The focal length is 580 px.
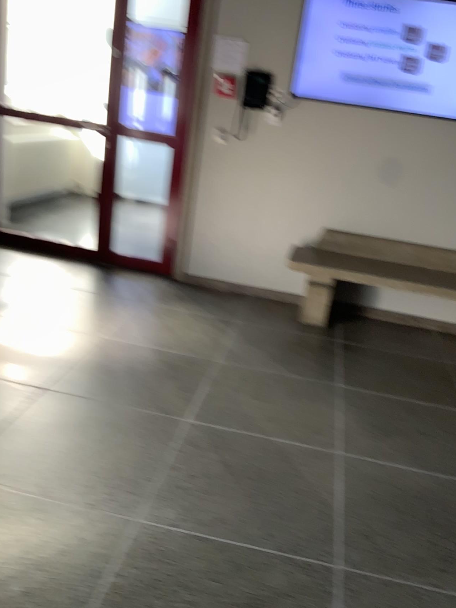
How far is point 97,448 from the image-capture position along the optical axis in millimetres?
2338

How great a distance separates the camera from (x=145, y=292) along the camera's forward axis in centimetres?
416

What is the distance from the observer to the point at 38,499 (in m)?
2.03

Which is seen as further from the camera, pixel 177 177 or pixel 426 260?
pixel 177 177

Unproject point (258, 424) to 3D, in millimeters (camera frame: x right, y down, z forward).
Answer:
(140, 555, 2678)

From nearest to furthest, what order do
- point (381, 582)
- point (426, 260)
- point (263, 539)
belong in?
1. point (381, 582)
2. point (263, 539)
3. point (426, 260)

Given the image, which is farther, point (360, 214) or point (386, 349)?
point (360, 214)

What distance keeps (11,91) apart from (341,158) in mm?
2629

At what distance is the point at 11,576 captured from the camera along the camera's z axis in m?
1.71

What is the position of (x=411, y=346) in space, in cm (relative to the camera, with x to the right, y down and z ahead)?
(124, 29, 388)

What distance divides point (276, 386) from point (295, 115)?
2040 mm

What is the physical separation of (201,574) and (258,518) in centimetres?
34

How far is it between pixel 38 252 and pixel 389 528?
3.52 m

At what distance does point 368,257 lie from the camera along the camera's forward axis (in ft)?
13.3

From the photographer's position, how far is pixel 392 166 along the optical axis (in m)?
4.03

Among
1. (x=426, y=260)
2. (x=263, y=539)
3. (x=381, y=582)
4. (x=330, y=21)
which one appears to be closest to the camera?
(x=381, y=582)

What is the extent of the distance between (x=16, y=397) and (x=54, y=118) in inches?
106

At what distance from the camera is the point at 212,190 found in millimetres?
4336

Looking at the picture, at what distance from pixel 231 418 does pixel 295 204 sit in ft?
6.75

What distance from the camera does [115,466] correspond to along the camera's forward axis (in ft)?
7.36

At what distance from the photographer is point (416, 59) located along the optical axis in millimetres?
3735

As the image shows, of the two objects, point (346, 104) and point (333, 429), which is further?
point (346, 104)

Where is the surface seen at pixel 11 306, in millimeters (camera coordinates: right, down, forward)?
(-1334, 13, 3578)
